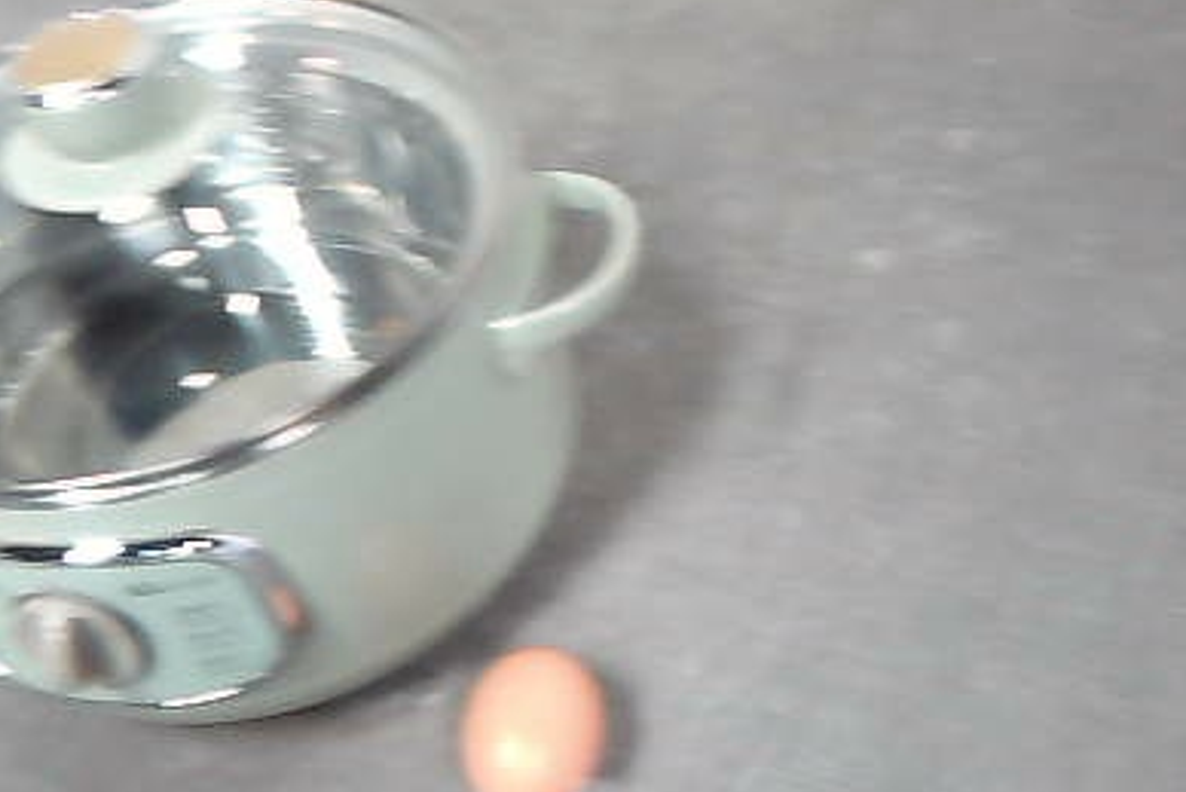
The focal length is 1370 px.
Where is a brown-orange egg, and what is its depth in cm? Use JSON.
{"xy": [533, 717], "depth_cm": 42.2}
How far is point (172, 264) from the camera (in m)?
0.522
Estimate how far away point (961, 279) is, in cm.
54.9
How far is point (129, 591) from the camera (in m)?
0.385
